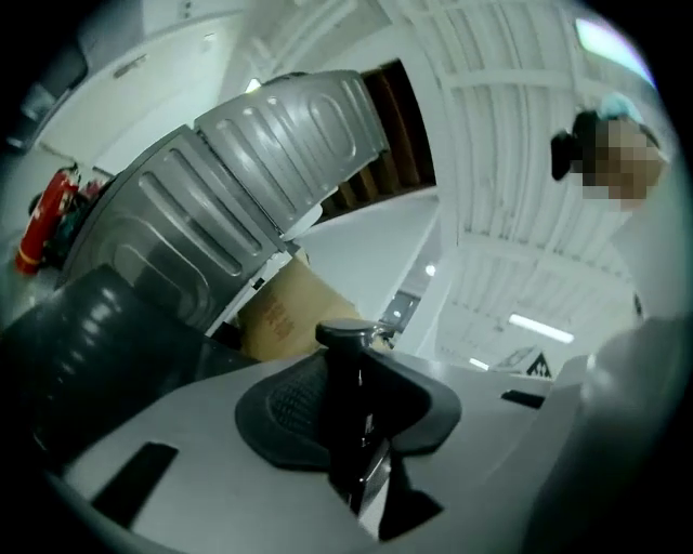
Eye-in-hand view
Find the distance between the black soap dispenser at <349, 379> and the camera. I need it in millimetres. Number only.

94

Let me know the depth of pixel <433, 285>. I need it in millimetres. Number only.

1929

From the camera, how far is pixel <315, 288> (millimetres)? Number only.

625

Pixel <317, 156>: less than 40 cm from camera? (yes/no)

no

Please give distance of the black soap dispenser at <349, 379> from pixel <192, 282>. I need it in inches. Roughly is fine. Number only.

21

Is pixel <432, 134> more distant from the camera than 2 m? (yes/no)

no

